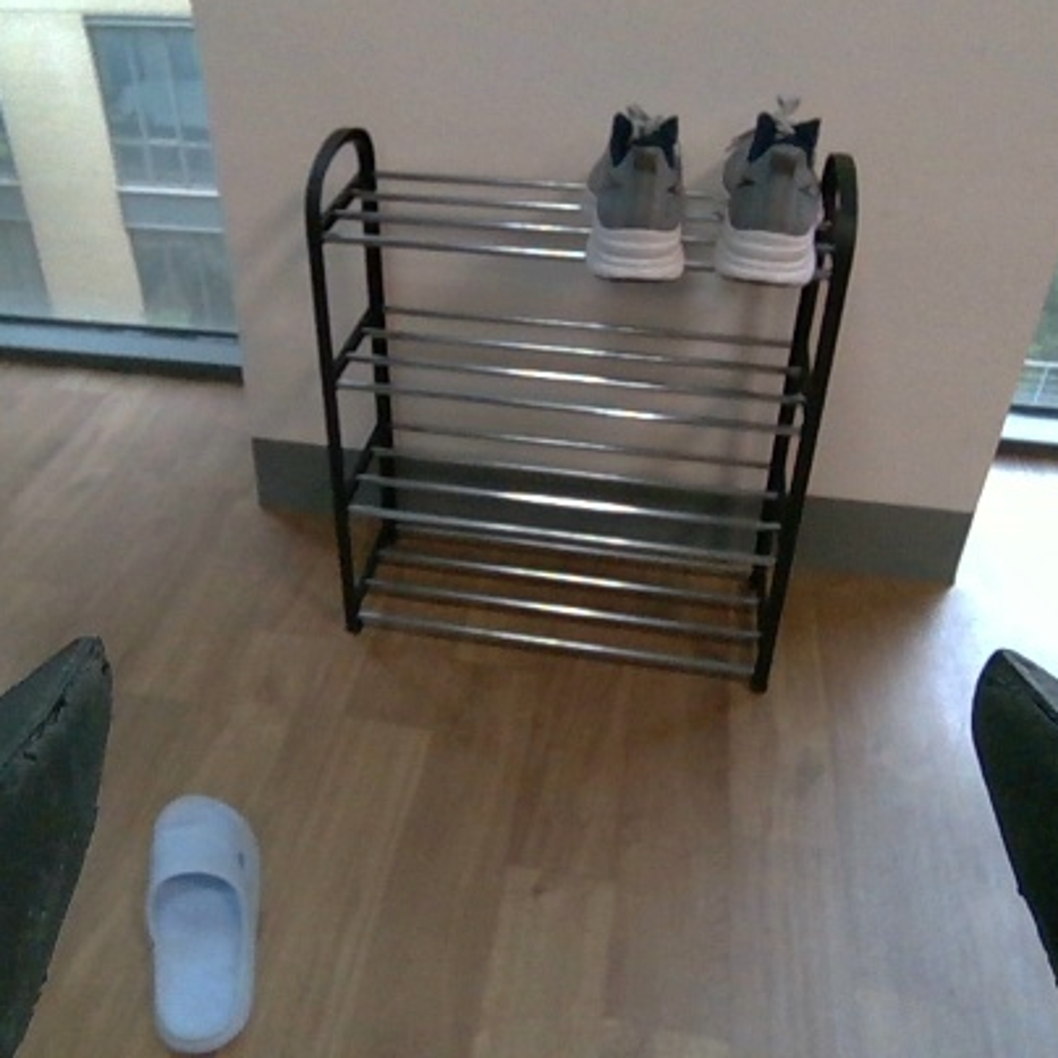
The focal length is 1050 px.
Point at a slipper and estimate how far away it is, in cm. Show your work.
Location: (202, 915)
Edges: (147, 922), (257, 926)
Size in the image = √((257 - 147)² + (926 - 922)²) = 110 px
Actual size ≈ 9.2 cm
Distance from the camera = focal length · actual size / size in the image = 1050 · 9.2 / 110 = 87.8 cm
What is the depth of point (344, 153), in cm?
105.0
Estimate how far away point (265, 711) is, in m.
1.073
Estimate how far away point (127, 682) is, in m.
1.121
